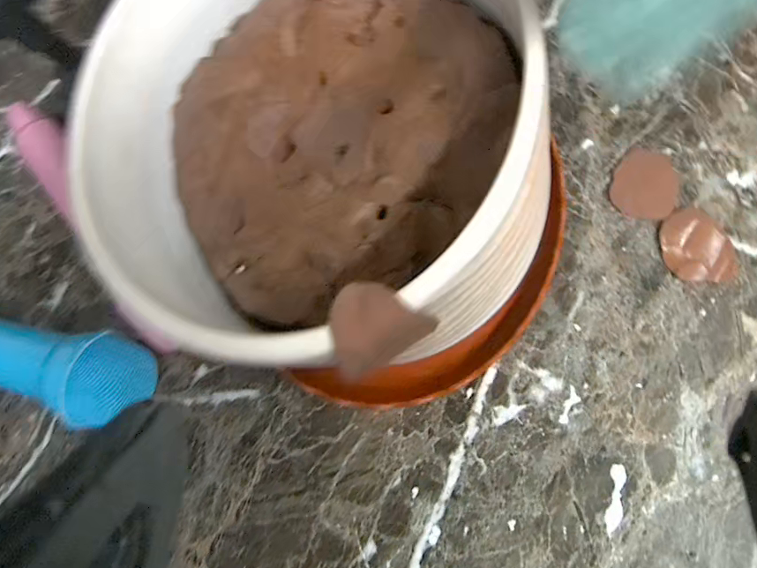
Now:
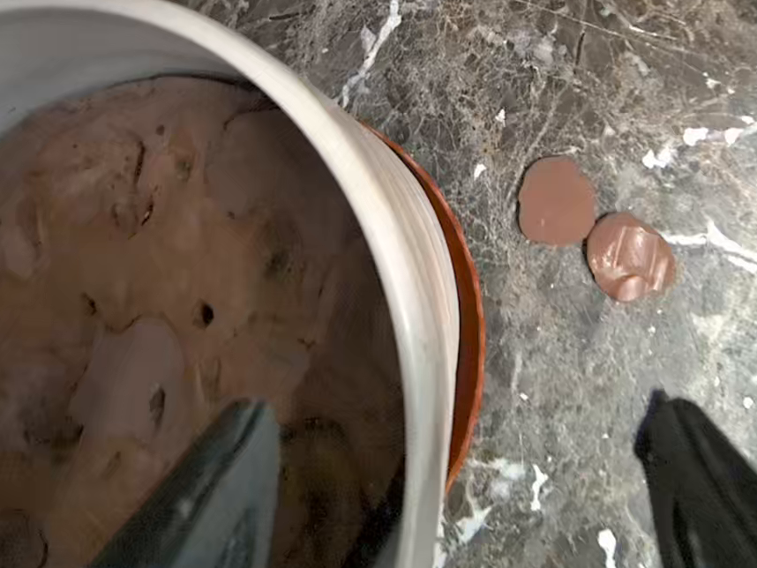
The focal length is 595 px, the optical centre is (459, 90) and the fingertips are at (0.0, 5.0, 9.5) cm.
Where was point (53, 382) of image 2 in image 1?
[286, 117]
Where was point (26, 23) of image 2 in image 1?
out of view
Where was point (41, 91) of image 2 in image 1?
out of view
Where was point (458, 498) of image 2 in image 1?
[500, 388]
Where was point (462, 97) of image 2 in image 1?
[588, 88]
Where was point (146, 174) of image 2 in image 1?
[377, 18]
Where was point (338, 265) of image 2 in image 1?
[481, 100]
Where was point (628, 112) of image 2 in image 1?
[723, 136]
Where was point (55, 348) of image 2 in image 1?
[293, 98]
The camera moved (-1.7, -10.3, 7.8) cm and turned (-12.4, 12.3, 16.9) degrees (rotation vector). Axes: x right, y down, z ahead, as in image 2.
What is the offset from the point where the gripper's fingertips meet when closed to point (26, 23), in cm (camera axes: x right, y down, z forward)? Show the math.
Same point in image 1: out of view, so can't triangulate
Depth ≈ 16.4 cm
Right of the camera ≈ -11.9 cm
Down from the camera ≈ -1.7 cm
From the fingertips = (right, down, depth) - fingertips = (-11.9, -1.7, 16.4) - (0.0, 5.0, 9.5) = (-11.9, -6.7, 6.9) cm
Between the fingers? no
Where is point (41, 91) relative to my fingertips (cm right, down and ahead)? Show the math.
Same point in image 1: out of view, so can't triangulate
Depth ≈ 20.2 cm
Right of the camera = (x - centre x) · depth / focal length = (41 - 459) · 20.2 / 595 = -14.2 cm
Down from the camera = (y - centre y) · depth / focal length = (91 - 90) · 20.2 / 595 = 0.0 cm
From the fingertips = (right, down, depth) - fingertips = (-14.2, 0.0, 20.2) - (0.0, 5.0, 9.5) = (-14.2, -5.0, 10.7) cm
Between the fingers? no
